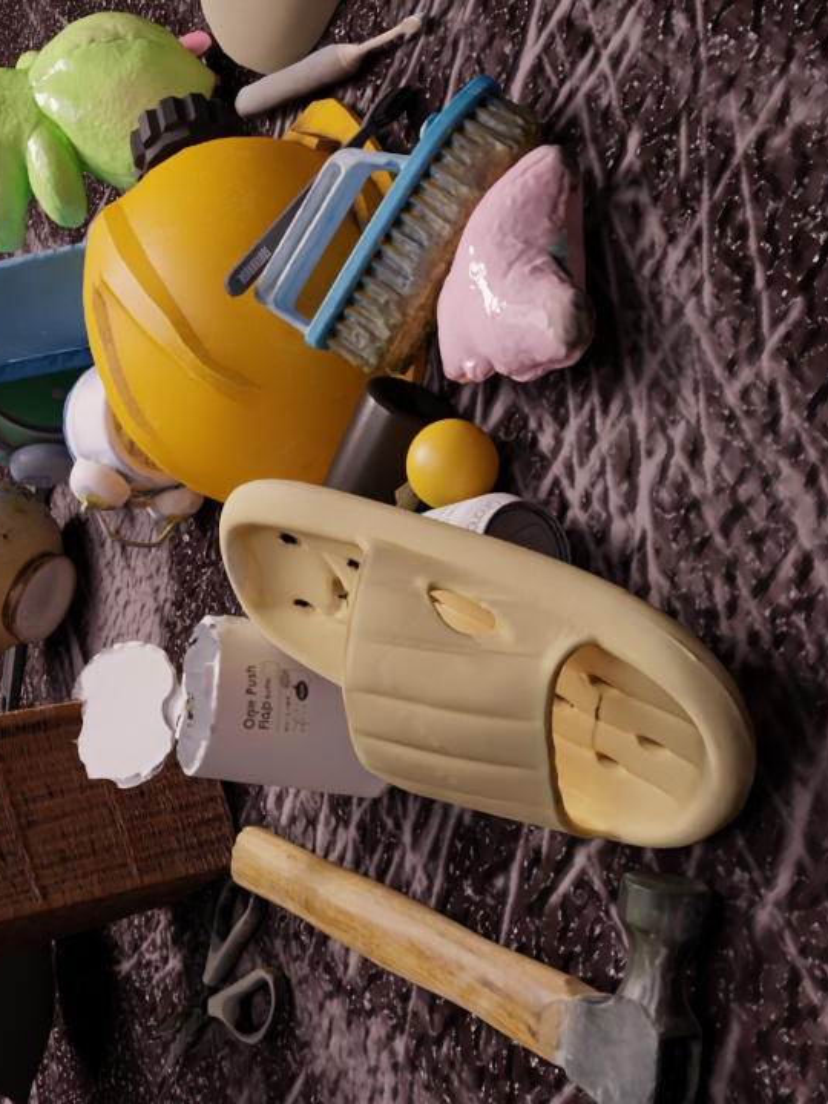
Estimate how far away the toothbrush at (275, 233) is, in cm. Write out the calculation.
Edge pixels: (411, 86), (227, 291)
True size across the view ≈ 13.1 cm
Apparent size = sqrt((411 - 227)^2 + (291 - 86)^2) = 275 px
Focal length ≈ 1410 px
Depth = focal length * true size / apparent size = 1410 * 13.1 / 275 = 67.2 cm
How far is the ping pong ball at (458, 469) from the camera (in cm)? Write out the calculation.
Edge pixels: (405, 463), (499, 463)
True size across the view ≈ 4.1 cm
Apparent size = 499 - 405 = 94 px
Depth = focal length * true size / apparent size = 1410 * 4.1 / 94 = 61.5 cm
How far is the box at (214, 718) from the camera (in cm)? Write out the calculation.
Edge pixels: (86, 770), (386, 782)
True size across the view ≈ 14.3 cm
Apparent size = sqrt((386 - 86)^2 + (782 - 770)^2) = 300 px
Depth = focal length * true size / apparent size = 1410 * 14.3 / 300 = 67.2 cm
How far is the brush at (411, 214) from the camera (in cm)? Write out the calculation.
Edge pixels: (492, 78), (311, 347)
True size across the view ≈ 14.3 cm
Apparent size = sqrt((492 - 311)^2 + (347 - 78)^2) = 324 px
Depth = focal length * true size / apparent size = 1410 * 14.3 / 324 = 62.2 cm
